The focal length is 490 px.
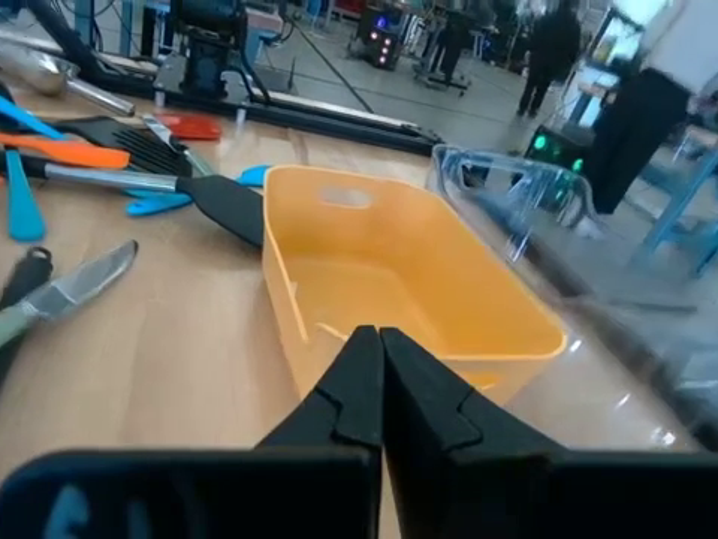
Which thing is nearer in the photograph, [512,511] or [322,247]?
[512,511]

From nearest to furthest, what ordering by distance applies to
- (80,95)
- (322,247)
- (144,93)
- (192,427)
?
(192,427)
(322,247)
(80,95)
(144,93)

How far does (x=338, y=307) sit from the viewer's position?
0.36 m

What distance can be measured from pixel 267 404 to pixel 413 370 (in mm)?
202

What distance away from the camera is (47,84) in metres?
0.53

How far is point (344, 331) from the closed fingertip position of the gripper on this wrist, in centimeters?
23.4

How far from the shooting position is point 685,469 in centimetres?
3.6

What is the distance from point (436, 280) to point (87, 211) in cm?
27.8

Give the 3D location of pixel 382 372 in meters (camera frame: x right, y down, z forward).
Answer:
(0.004, 0.018, 0.084)

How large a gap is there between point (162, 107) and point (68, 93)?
0.357 ft

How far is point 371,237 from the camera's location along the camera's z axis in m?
0.41

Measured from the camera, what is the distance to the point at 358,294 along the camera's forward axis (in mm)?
383

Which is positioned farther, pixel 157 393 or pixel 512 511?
pixel 157 393

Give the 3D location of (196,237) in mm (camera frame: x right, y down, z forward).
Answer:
(-131, -26, 385)

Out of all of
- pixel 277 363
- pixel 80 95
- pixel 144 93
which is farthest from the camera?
pixel 144 93

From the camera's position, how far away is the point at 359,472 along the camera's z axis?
0.115 ft

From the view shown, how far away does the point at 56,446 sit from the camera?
0.21m

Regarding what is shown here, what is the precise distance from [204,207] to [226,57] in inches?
13.60

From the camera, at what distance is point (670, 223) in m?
2.98

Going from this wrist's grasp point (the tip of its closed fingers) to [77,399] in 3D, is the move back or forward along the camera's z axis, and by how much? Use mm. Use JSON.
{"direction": "forward", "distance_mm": 124}

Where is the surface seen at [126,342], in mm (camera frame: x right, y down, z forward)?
(-135, 42, 274)

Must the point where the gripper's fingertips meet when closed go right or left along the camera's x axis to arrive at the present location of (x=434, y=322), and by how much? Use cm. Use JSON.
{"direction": "right", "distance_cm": 5.2}

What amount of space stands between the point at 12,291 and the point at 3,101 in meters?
0.23

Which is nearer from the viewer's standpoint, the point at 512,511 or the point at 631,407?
the point at 512,511

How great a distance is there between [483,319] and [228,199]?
0.22 m

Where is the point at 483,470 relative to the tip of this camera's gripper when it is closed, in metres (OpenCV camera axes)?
(0.009, 0.004, -0.056)

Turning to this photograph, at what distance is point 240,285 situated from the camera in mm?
352
